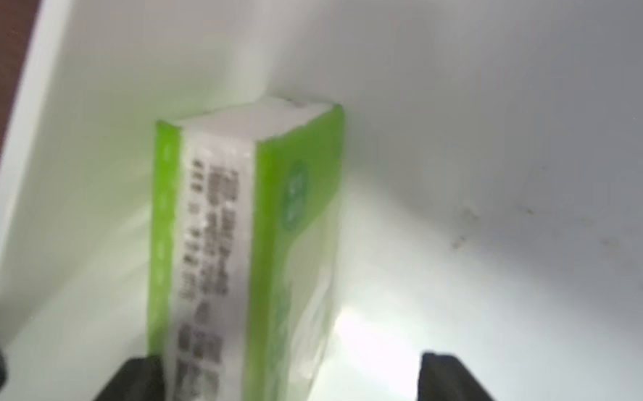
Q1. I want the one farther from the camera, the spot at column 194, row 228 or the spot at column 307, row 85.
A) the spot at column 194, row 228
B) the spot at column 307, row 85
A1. B)

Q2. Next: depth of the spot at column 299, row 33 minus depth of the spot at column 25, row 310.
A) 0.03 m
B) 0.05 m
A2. A)

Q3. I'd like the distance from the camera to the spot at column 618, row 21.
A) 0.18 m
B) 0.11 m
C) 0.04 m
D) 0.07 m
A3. B)

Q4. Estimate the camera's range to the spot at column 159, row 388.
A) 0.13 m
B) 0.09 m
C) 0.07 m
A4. B)

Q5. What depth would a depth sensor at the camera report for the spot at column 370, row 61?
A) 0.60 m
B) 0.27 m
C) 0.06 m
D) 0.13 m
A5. D)

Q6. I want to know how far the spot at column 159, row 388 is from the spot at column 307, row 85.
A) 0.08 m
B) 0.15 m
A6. A)

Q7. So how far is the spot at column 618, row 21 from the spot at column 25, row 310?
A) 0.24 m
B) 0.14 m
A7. B)

